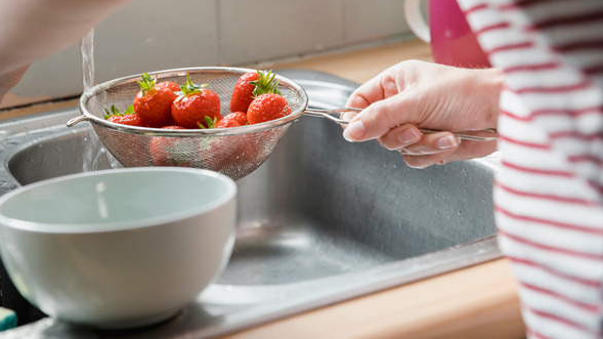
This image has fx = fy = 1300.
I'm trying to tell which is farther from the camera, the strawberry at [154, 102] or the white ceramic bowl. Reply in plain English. Ranking the strawberry at [154, 102] and the white ceramic bowl by depth, the farther comes out as the strawberry.
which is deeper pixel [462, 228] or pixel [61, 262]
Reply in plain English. Of the pair pixel [462, 228] and pixel [61, 262], the one farther out is pixel [462, 228].
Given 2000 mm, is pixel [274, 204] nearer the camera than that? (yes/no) yes
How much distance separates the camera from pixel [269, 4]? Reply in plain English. Along the camera's viewing axis, pixel [269, 4] is 1414 mm out.
